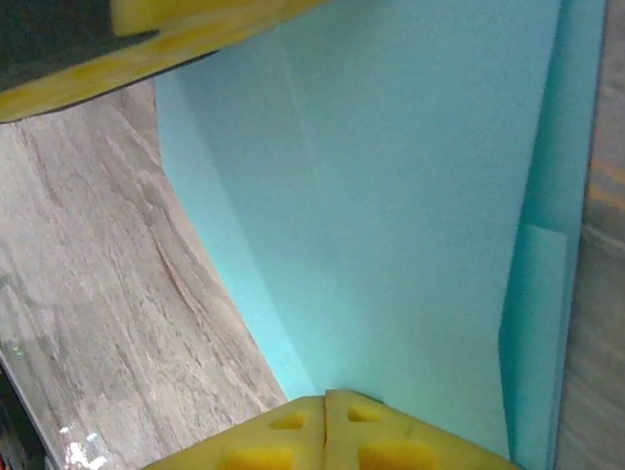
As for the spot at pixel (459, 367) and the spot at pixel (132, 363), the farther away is the spot at pixel (132, 363).
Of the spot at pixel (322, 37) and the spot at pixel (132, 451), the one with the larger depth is the spot at pixel (132, 451).
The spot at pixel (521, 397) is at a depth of 6.7 centimeters.
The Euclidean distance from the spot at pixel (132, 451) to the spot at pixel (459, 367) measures 15.9 centimeters.
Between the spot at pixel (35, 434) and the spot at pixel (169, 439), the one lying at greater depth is the spot at pixel (35, 434).
